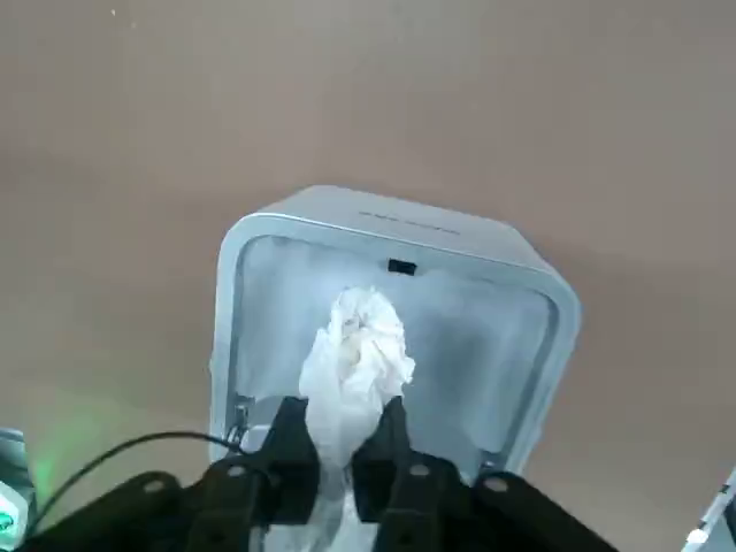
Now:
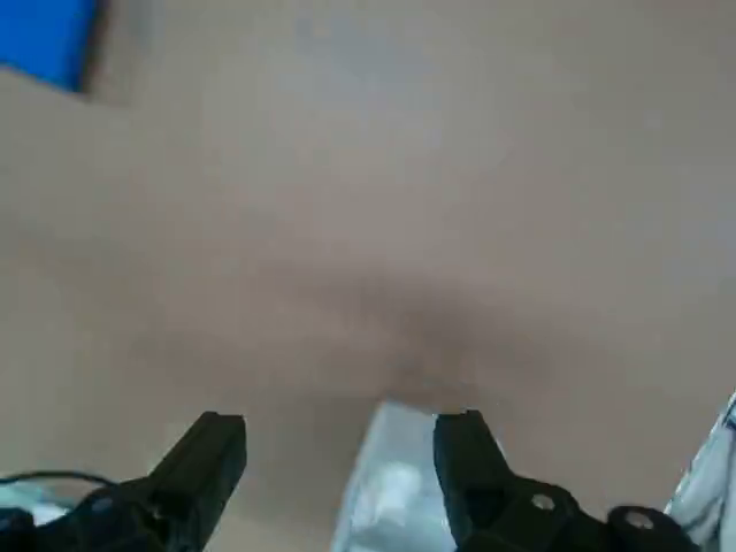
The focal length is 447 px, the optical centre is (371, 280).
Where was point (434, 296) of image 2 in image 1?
out of view
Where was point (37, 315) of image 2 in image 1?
out of view
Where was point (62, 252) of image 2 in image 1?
out of view
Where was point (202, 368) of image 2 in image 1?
[25, 182]
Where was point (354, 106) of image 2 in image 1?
out of view
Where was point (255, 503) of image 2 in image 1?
[163, 385]
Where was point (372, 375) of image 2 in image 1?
[283, 146]
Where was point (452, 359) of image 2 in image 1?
[417, 88]
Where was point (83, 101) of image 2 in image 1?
out of view
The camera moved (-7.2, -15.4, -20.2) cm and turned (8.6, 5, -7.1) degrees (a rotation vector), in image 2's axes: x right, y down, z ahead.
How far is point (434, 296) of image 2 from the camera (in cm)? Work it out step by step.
In image 1: out of view, so can't triangulate
Estimated depth ≈ 46.6 cm
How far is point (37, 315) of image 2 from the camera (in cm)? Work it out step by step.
In image 1: out of view, so can't triangulate
Estimated depth ≈ 50.3 cm
